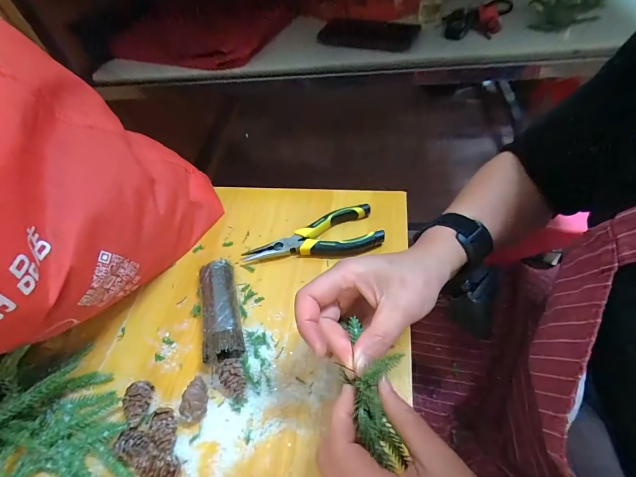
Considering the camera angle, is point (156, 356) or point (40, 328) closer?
point (40, 328)

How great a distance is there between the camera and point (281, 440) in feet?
0.901

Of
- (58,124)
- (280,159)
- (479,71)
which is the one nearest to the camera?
(58,124)

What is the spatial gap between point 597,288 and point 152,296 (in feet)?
1.309

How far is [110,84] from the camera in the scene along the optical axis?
65.1cm

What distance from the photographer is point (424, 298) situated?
0.233 metres

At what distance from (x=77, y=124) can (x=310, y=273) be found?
27.1cm

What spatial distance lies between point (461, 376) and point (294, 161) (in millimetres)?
595

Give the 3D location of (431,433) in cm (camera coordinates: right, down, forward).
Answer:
(6.7, 11.5, 19.8)

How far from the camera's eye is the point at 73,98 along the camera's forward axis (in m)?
0.337

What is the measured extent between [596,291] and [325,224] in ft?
0.851

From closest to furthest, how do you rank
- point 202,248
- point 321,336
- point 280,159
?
point 321,336, point 202,248, point 280,159

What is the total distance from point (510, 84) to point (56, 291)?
0.672 metres

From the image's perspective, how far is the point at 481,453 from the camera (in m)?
0.308

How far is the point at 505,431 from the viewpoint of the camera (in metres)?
0.309

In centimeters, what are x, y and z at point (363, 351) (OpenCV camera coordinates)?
(2.9, 7.1, 21.1)

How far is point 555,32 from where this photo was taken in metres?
0.557

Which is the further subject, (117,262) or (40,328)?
(117,262)

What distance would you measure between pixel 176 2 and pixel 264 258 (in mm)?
456

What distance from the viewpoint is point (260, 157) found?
0.791 meters

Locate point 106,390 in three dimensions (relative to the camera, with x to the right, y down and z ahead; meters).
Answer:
(-0.200, 0.143, 0.315)

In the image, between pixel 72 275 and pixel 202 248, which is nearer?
pixel 72 275

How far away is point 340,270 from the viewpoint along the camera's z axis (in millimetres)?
229
